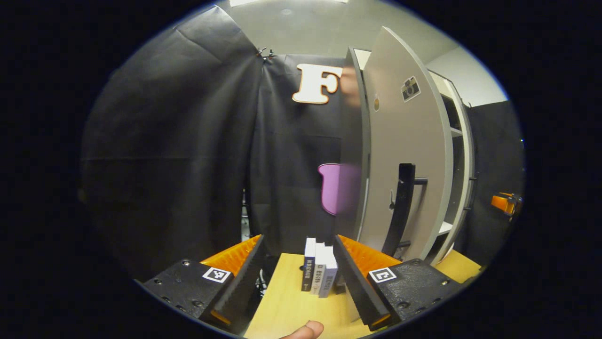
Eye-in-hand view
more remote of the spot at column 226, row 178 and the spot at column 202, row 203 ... The spot at column 226, row 178
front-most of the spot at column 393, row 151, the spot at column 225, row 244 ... The spot at column 393, row 151
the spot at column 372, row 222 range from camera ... 11.8 inches
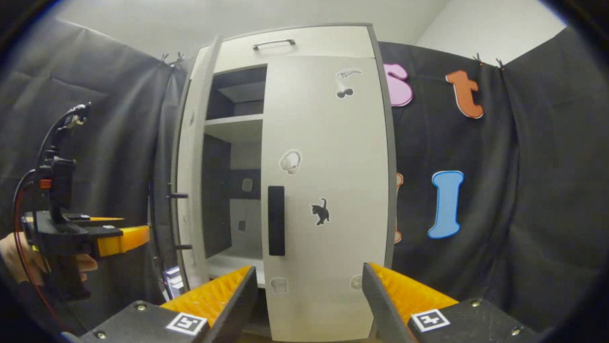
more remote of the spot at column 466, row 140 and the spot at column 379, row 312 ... The spot at column 466, row 140
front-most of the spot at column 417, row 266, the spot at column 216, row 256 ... The spot at column 216, row 256
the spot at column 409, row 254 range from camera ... 29.2 inches
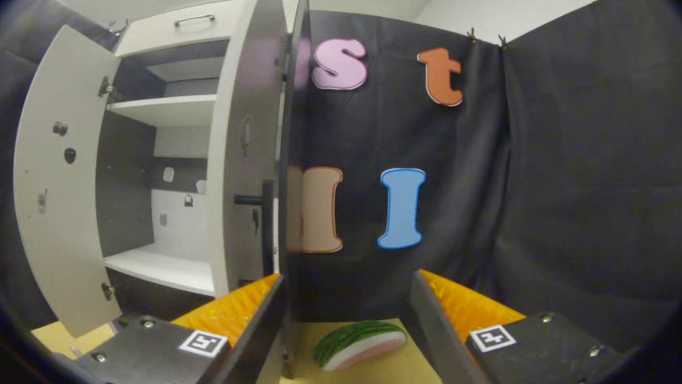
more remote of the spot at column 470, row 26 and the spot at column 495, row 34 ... The spot at column 470, row 26
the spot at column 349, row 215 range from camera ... 33.2 inches
